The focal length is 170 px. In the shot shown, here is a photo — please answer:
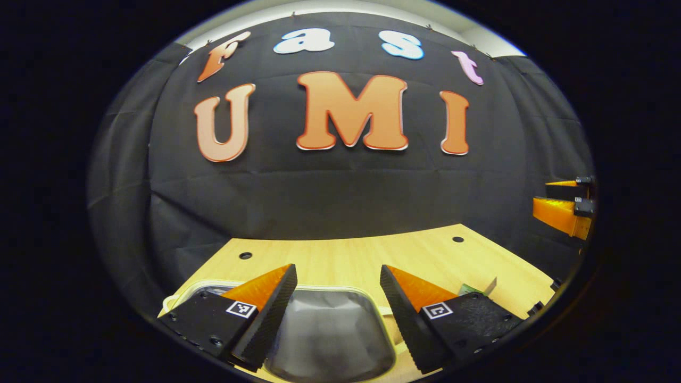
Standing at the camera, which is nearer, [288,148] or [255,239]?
[288,148]

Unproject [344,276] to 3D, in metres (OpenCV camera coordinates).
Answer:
(0.012, 0.262, 0.431)

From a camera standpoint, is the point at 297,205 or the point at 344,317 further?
the point at 297,205

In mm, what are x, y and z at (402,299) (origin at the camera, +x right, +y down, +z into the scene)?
(38, 73, 81)

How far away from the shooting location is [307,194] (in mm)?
562

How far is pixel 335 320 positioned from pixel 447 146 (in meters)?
0.709

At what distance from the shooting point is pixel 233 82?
38.7cm

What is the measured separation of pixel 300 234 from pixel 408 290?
57.5 cm

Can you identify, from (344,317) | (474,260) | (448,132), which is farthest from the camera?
(448,132)

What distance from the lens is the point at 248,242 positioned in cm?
60.5

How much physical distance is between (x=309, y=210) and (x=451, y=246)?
54.7cm

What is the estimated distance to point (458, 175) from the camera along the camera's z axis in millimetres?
573

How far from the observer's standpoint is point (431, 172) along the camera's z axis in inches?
22.11

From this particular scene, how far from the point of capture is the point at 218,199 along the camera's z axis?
0.534 metres

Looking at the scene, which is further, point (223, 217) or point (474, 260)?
point (223, 217)

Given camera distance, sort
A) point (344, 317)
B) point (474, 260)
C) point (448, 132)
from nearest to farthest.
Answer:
point (344, 317), point (474, 260), point (448, 132)

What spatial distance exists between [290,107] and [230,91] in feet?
0.864

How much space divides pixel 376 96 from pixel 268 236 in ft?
2.298

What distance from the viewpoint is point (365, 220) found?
61.3cm

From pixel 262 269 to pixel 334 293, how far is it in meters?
0.276

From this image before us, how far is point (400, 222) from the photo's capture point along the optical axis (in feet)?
2.049

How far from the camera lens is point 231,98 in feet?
1.338

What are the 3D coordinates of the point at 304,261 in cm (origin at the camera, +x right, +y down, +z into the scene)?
(-11.7, 24.7, 50.3)
